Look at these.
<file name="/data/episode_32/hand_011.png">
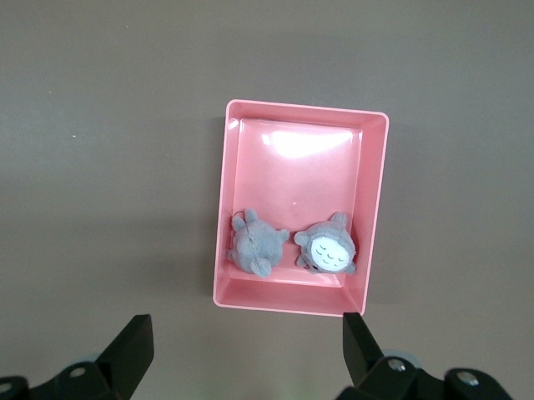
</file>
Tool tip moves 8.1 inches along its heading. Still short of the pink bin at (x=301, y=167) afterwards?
Yes.
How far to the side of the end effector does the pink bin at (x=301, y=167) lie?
Around 2.9 inches right.
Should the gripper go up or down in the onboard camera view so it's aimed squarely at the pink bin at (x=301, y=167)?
Direction: up.
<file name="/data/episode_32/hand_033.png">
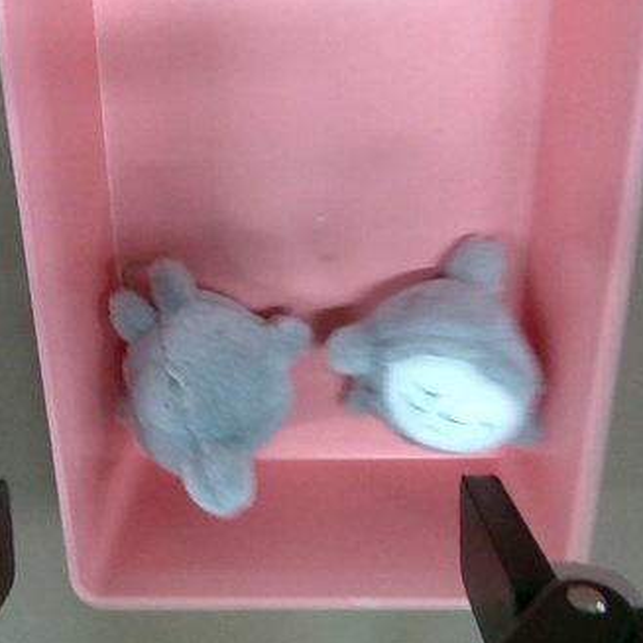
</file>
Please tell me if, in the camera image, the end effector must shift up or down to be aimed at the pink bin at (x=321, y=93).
Up, as the camera sees it.
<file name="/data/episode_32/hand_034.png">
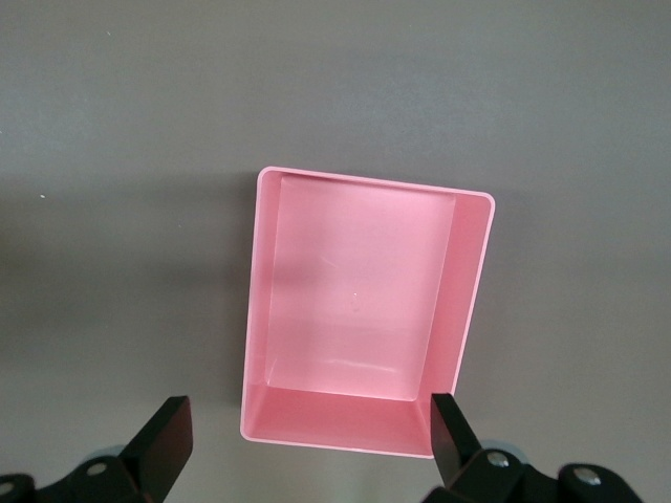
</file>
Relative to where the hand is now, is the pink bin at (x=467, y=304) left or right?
Right!
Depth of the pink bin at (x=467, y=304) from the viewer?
17.3 inches, roughly.
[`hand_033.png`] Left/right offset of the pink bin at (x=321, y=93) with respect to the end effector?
Approximately 1.2 inches right.
